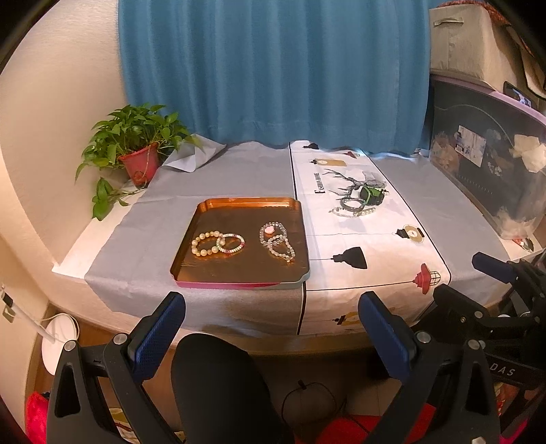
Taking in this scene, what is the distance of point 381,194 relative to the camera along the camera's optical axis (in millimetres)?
508

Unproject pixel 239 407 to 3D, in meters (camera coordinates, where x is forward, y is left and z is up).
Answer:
(0.193, 0.040, -0.220)

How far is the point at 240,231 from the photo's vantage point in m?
0.441

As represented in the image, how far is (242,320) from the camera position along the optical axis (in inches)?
14.12

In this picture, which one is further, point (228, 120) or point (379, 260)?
point (228, 120)

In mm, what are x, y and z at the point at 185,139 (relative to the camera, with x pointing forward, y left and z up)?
(642, 301, 322)

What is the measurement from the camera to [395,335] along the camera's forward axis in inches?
2.62

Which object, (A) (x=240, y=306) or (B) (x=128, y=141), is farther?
(B) (x=128, y=141)

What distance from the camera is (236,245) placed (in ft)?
1.343

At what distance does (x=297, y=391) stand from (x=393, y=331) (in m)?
0.724

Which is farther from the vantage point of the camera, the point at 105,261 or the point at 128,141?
the point at 128,141

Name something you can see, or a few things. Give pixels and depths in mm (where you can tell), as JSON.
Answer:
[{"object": "potted green plant", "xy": [136, 150], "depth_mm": 562}, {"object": "cream pearl bracelet", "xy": [202, 243]}, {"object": "multicoloured beaded bracelet", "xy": [235, 243]}, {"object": "copper-coloured tray", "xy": [218, 273], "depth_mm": 359}, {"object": "teal curtain", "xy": [273, 68], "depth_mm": 575}, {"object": "pink charm", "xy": [272, 230], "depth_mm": 435}]

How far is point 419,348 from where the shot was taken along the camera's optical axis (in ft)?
0.182

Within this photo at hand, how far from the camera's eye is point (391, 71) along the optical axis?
50.1 centimetres

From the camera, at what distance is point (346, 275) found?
1.123 feet

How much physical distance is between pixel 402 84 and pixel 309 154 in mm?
505

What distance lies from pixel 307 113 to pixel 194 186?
518 mm

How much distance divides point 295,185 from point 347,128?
37.1cm
